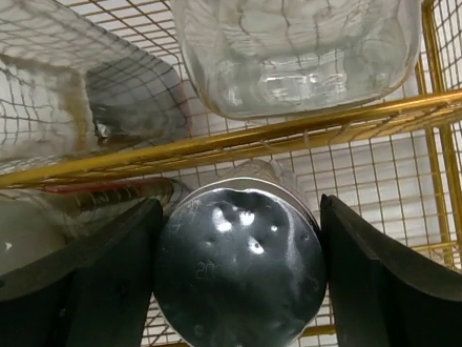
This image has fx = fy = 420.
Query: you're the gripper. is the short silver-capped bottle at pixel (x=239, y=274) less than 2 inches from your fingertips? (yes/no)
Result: Yes.
